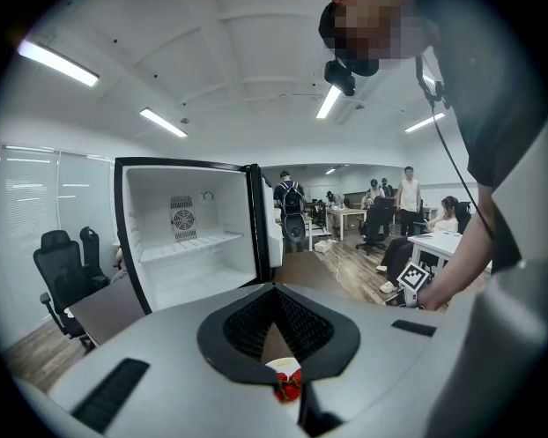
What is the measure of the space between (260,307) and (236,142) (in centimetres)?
403.1

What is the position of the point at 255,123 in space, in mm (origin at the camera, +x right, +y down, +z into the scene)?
(-510, -2609, 3186)

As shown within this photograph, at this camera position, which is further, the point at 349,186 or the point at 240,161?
the point at 349,186

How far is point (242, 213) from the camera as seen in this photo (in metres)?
0.508

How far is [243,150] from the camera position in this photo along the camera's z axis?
3366 millimetres

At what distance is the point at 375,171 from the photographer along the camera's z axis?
12.128 feet

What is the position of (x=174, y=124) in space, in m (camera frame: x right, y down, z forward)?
(-1.973, -1.894, 1.965)

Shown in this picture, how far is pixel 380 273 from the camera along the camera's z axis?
1.638 metres

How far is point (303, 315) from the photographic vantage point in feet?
0.236

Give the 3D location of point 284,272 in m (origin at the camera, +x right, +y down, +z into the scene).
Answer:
(0.052, 0.274, 0.651)

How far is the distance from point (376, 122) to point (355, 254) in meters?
3.943

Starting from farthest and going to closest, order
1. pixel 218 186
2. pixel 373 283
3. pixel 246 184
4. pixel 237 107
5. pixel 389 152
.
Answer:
pixel 389 152 → pixel 237 107 → pixel 373 283 → pixel 218 186 → pixel 246 184

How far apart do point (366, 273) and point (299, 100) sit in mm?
4004

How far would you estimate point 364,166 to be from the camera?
363.8 centimetres

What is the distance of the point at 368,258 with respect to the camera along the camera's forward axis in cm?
215.5

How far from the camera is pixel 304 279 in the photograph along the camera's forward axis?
564 mm

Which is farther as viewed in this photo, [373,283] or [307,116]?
[307,116]

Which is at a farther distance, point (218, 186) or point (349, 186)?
point (349, 186)

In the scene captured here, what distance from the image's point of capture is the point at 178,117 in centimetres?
252.4

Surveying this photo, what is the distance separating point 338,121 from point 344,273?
3.908 meters

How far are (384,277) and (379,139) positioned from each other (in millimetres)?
4025

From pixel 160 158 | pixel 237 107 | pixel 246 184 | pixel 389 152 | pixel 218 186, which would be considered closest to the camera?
pixel 160 158

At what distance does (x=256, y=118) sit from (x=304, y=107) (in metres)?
1.323
